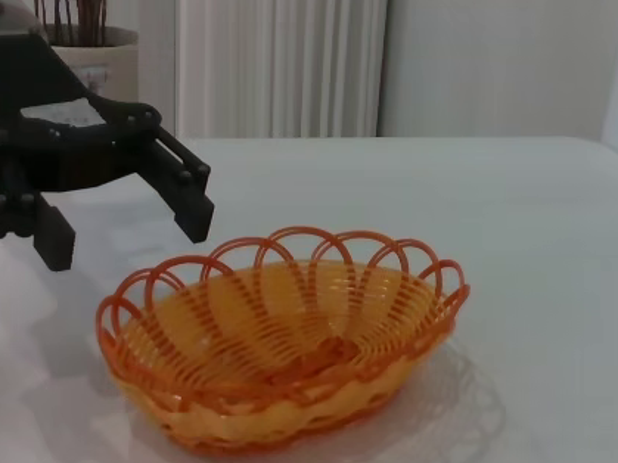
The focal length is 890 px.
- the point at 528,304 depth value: 0.50m
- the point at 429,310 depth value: 0.42m
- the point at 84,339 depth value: 0.43m
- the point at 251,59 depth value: 2.12m
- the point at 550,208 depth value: 0.65m
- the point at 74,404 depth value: 0.38m
